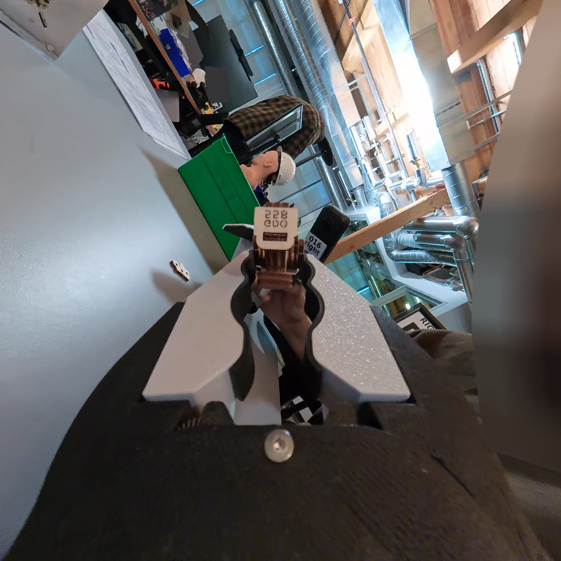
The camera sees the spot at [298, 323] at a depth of 41 centimeters.
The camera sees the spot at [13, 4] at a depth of 17 centimeters.
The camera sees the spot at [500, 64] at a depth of 230 centimeters.
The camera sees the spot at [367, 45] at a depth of 374 centimeters.
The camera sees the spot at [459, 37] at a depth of 249 centimeters.
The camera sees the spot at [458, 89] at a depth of 262 centimeters.
